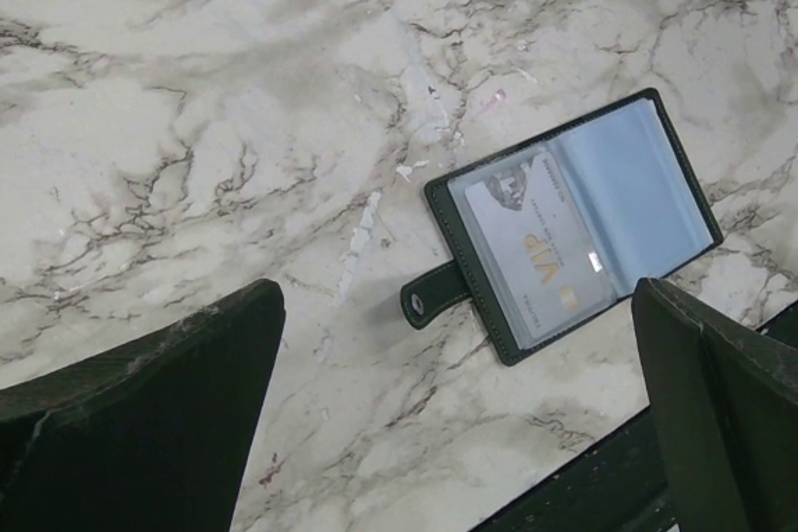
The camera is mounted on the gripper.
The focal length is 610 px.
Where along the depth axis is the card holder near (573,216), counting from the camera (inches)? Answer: ~12.9 inches.
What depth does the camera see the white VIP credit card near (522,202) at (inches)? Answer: ~12.5 inches.
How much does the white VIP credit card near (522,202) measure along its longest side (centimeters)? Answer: ~8.8 centimeters.
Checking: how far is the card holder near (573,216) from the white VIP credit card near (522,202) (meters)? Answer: ~0.030 meters.
